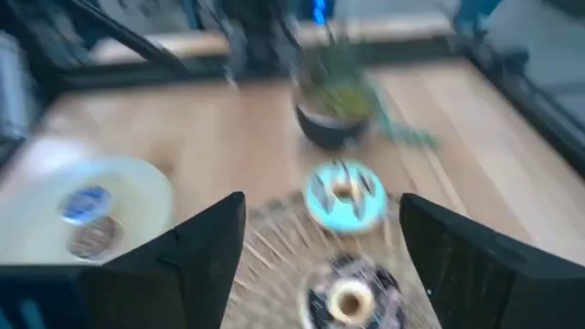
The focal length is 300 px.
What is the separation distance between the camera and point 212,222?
0.08m

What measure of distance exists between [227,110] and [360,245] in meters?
0.28

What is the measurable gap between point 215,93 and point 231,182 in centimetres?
19.7

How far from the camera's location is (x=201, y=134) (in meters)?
0.42

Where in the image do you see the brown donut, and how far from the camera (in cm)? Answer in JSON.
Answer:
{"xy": [349, 298], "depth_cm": 23.0}

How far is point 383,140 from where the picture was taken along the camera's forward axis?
0.39 metres

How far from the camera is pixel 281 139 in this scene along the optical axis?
0.40 meters

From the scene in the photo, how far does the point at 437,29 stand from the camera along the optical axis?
516 mm

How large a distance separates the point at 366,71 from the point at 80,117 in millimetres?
469

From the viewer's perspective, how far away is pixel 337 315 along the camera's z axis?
221mm

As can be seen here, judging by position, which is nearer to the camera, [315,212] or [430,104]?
[315,212]

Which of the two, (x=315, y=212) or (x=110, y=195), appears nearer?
(x=315, y=212)

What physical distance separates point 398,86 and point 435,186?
19.6cm

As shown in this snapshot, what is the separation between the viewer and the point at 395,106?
42.9 centimetres

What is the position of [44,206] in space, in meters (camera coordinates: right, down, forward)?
(-0.276, 0.048, 0.332)

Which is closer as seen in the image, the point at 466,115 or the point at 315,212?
the point at 315,212

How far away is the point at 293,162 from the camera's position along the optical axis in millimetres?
372

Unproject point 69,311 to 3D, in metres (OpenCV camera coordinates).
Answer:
(-0.028, 0.018, 0.037)
